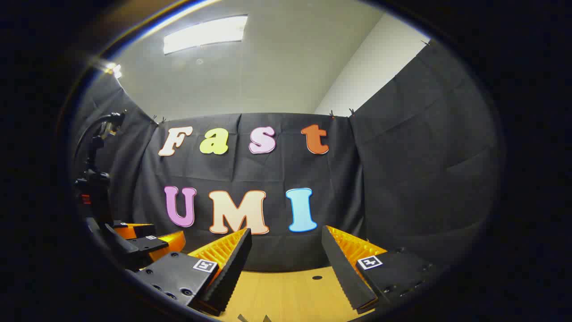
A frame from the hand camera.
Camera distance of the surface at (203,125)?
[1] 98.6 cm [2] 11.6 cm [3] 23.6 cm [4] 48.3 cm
1
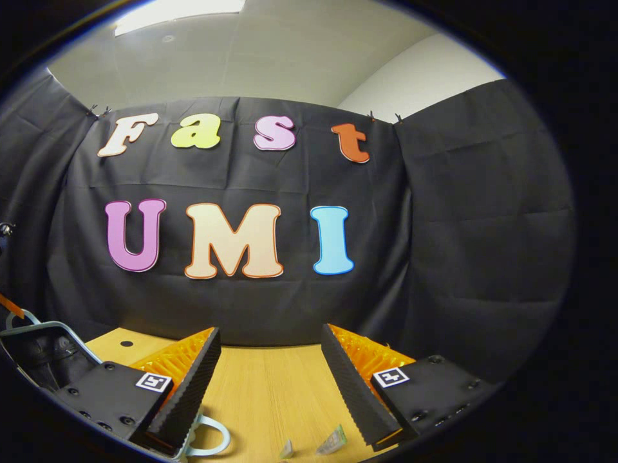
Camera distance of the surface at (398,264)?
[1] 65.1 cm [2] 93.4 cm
2
